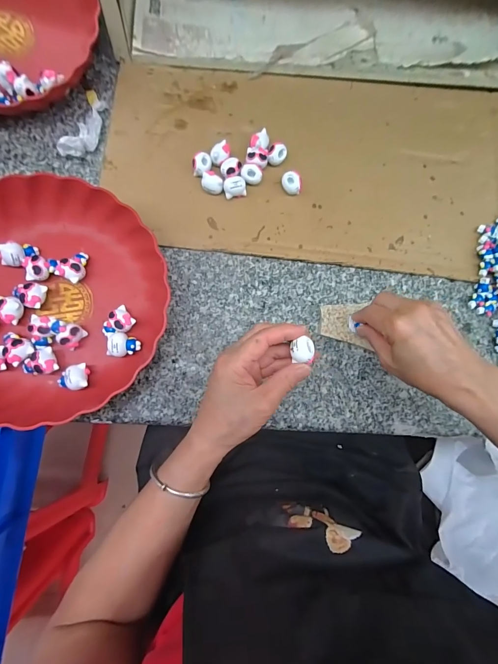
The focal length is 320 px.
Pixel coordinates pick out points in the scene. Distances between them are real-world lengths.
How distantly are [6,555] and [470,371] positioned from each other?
69.7 centimetres

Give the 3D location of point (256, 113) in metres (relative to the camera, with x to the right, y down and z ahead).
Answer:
(0.009, -0.281, 0.408)

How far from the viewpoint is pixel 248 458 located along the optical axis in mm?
450

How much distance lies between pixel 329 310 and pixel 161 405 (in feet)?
0.725

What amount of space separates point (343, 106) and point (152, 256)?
13.04 inches

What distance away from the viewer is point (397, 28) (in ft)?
1.449

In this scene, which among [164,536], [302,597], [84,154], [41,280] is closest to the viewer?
[302,597]

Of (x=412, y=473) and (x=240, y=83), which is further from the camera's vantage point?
(x=412, y=473)

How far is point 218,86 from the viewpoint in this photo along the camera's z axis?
0.411 meters

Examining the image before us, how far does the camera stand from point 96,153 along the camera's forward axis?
384 millimetres

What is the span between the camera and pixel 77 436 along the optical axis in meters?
1.218

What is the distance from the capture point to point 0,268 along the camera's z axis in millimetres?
349

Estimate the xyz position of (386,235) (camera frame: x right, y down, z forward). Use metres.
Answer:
(0.174, -0.123, 0.402)

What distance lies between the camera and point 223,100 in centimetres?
40.7

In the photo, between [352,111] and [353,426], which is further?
[352,111]

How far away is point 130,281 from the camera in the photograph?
0.355 metres

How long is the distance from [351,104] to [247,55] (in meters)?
0.150

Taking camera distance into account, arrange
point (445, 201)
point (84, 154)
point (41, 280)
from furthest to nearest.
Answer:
point (445, 201) → point (84, 154) → point (41, 280)

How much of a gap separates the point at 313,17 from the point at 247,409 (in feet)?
1.711

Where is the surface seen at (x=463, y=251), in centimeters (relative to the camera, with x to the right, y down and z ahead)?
(27.9, -10.4, 41.2)

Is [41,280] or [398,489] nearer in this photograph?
[41,280]

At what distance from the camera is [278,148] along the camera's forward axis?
15.06 inches
